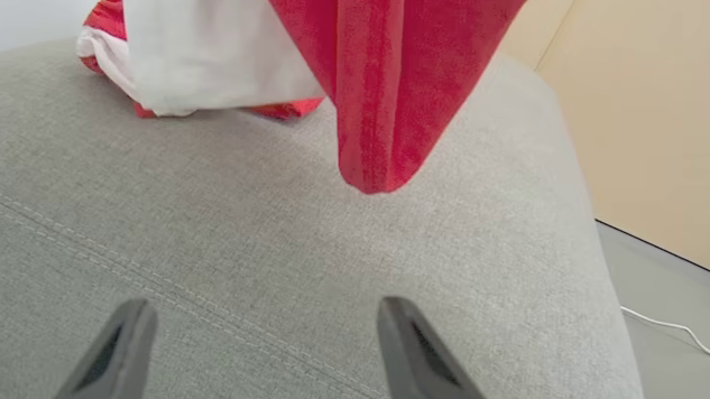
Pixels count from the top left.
Can you tell me which is farther away, the spot at pixel 273,109 or the spot at pixel 86,232?
=> The spot at pixel 273,109.
How far into the scene is the spot at pixel 615,114, counting from the camera?
=> Around 152.6 centimeters.
What is the direct line distance between the spot at pixel 319,1 and the spot at pixel 15,95?
=> Around 22.9 centimeters.
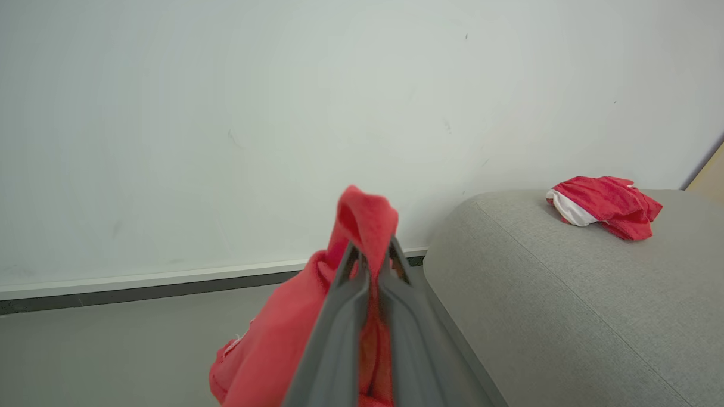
Can you tell me which is farther away, the spot at pixel 213,347 or the spot at pixel 268,280?
=> The spot at pixel 268,280.
How far into the scene is the spot at pixel 76,394, counting from the camera?
=> Around 44.9 centimeters.
What is the direct line distance between the spot at pixel 207,125 and the spot at pixel 127,371?
=> Around 46.3 centimeters.
